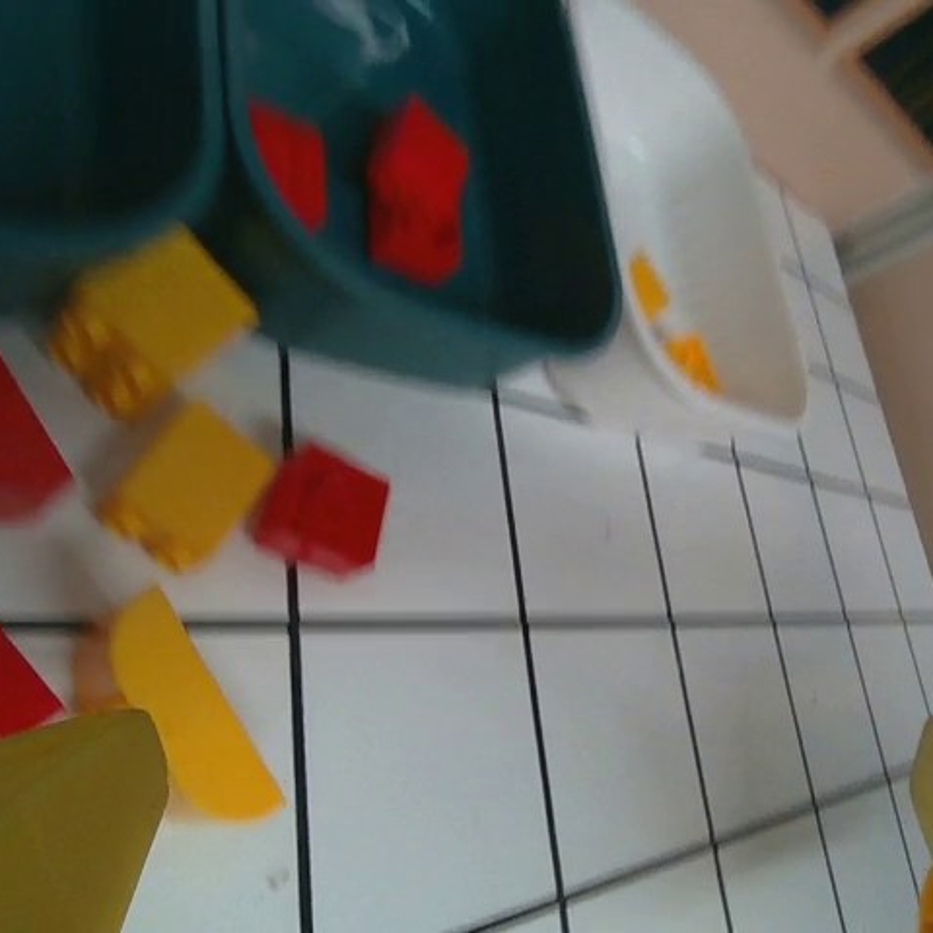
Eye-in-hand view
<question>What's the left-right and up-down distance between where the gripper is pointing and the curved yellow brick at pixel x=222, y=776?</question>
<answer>Left: 0.074 meters / down: 0.072 meters</answer>
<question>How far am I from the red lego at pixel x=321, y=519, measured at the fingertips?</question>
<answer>0.153 meters</answer>
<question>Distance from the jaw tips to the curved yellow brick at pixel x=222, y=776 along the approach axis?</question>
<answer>0.060 meters</answer>
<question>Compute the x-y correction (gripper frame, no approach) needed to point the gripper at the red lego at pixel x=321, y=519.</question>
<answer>Left: 0.064 meters / down: 0.044 meters</answer>
